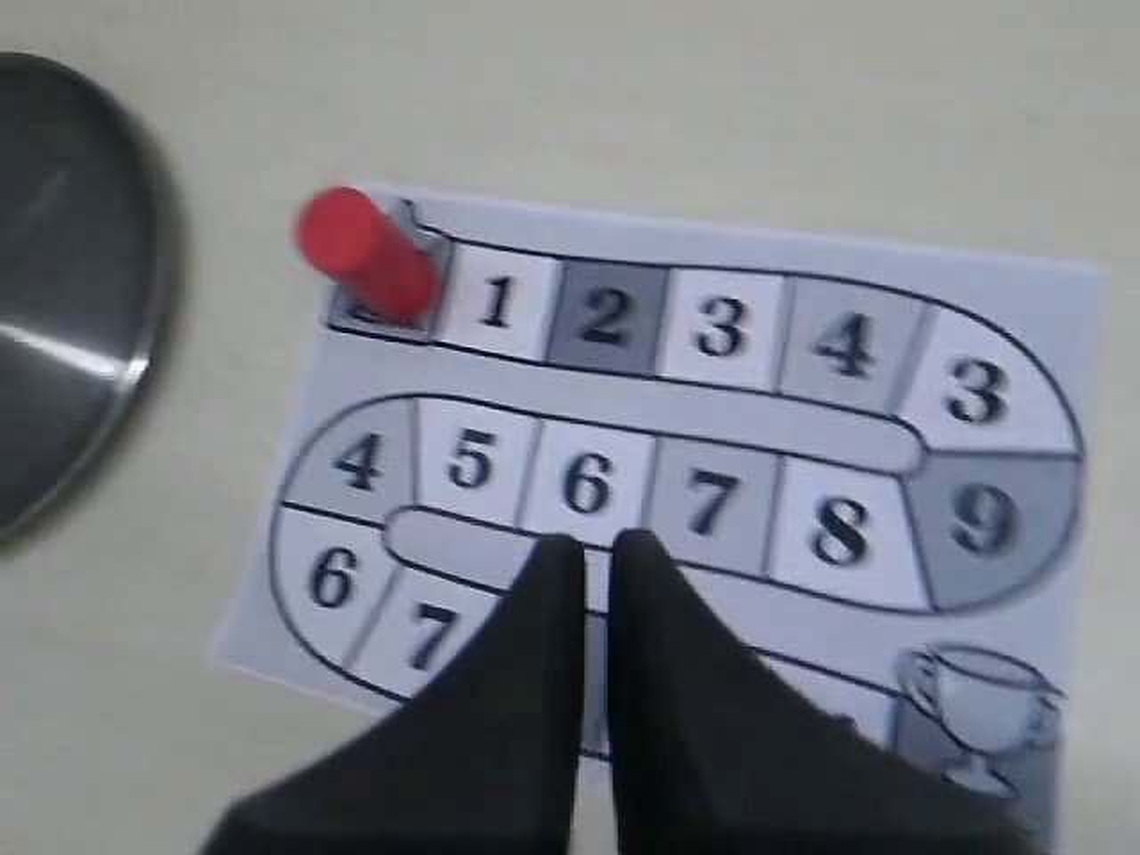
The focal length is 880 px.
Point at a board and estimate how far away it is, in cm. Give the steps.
Location: (838, 419)
Endpoints: (278, 462), (1077, 554)
Size in pixels = sqrt((1077 - 278)^2 + (554 - 462)^2) = 804 px
True size ≈ 29.8 cm
Distance = focal length * true size / size in pixels = 880 * 29.8 / 804 = 32.6 cm
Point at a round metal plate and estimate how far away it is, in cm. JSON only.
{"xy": [84, 289], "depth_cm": 40.6}
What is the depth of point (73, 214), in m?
0.419
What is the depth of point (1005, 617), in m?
0.289
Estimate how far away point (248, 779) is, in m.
0.334
